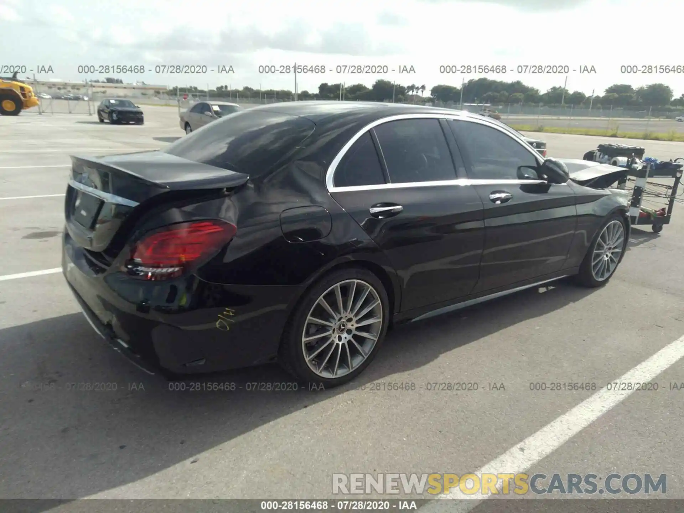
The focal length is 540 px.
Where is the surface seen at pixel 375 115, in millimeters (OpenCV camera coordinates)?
(228, -957, 3645)

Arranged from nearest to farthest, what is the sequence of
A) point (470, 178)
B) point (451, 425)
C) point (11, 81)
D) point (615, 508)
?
point (615, 508), point (451, 425), point (470, 178), point (11, 81)

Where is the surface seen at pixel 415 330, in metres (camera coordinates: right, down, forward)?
(0.59, 0.60, 4.32)

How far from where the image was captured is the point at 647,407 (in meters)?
3.37

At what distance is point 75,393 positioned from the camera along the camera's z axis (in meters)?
3.16

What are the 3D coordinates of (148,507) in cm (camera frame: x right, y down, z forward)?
(-85, 111, 238)

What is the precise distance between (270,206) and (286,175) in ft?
0.81

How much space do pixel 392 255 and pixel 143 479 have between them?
1.87 m

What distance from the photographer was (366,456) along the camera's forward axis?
2.78m

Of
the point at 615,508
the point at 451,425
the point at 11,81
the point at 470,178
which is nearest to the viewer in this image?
the point at 615,508

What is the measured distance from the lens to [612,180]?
5801 mm

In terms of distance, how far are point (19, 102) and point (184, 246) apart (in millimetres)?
31213

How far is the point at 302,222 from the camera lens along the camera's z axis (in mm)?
3021

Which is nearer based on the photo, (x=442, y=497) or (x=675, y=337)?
(x=442, y=497)

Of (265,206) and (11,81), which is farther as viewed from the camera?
(11,81)

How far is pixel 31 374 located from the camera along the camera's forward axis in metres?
3.33

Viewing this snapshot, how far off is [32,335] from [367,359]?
7.83 ft

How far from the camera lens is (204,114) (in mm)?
19938

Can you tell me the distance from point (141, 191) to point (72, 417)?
130 cm

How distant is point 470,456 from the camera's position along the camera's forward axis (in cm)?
283

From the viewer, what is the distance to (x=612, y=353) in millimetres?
4059

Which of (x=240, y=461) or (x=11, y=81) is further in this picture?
(x=11, y=81)

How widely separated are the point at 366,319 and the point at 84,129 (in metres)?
23.9
